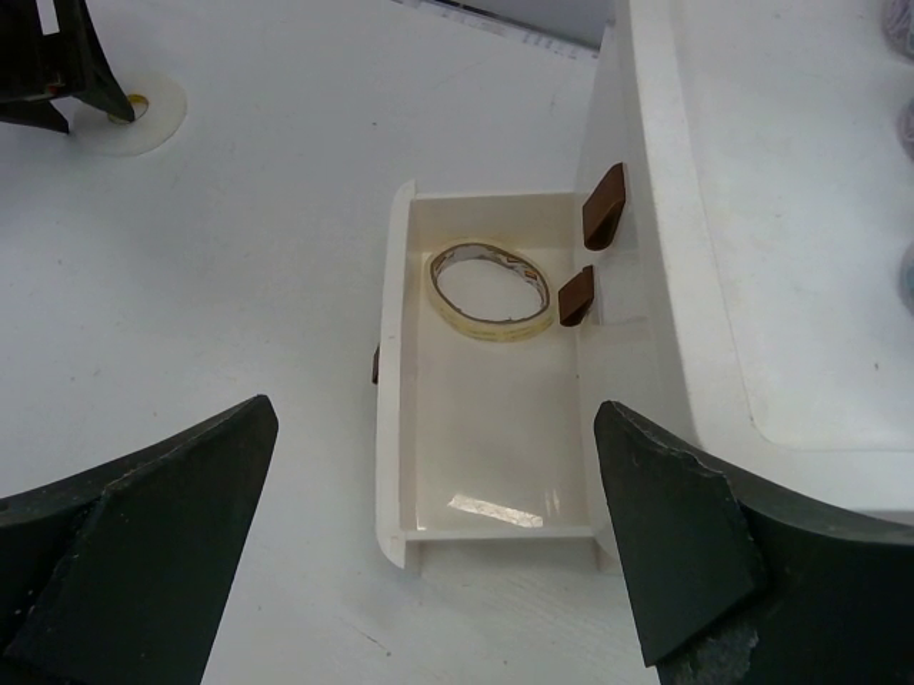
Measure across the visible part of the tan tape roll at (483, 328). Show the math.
Real size ≈ 8.0 cm
Opposite edges: (489, 241), (489, 340)
Apparent size = 340 - 241 = 99 px
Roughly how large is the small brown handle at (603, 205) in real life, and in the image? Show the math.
Real size ≈ 3.7 cm
Opposite edges: (591, 248), (616, 165)
Apparent size = √((616 - 591)² + (248 - 165)²) = 87 px
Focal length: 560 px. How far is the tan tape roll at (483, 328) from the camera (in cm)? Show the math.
Distance from the camera = focal length × real size / apparent size = 560 × 8.0 / 99 = 45.3 cm
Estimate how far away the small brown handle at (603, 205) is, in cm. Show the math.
Distance from the camera = focal length × real size / apparent size = 560 × 3.7 / 87 = 23.8 cm
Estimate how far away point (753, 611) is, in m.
0.07
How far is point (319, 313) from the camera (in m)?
0.46
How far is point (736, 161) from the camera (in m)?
0.20
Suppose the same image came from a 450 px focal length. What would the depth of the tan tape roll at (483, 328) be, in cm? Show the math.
Distance from the camera = focal length × real size / apparent size = 450 × 8.0 / 99 = 36.4 cm
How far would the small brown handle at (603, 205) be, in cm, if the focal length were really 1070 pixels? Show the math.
Distance from the camera = focal length × real size / apparent size = 1070 × 3.7 / 87 = 45.5 cm
